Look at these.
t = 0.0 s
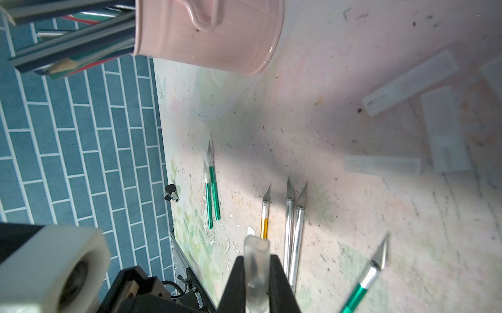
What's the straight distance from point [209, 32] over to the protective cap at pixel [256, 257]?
About 14.5 centimeters.
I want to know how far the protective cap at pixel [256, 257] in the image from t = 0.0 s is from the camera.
About 8.2 centimeters.
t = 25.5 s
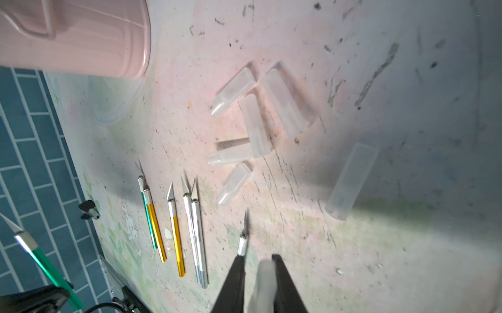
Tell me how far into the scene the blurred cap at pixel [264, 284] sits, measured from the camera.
About 7.5 centimeters.
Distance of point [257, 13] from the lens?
About 11.0 centimeters.
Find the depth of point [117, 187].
About 34.1 centimeters.
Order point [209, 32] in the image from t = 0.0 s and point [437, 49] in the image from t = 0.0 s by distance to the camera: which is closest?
Point [437, 49] in the image from t = 0.0 s.
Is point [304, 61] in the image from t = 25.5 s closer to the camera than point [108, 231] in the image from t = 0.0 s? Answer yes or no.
Yes.
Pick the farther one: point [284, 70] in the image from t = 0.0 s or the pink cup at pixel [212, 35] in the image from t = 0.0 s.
Point [284, 70] in the image from t = 0.0 s.
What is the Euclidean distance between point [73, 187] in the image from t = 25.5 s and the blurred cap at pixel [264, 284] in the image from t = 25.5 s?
About 74.3 centimeters.
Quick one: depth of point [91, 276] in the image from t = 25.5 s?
About 60.2 centimeters.
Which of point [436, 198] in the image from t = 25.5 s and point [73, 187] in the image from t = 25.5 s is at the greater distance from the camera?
Point [73, 187] in the image from t = 25.5 s.
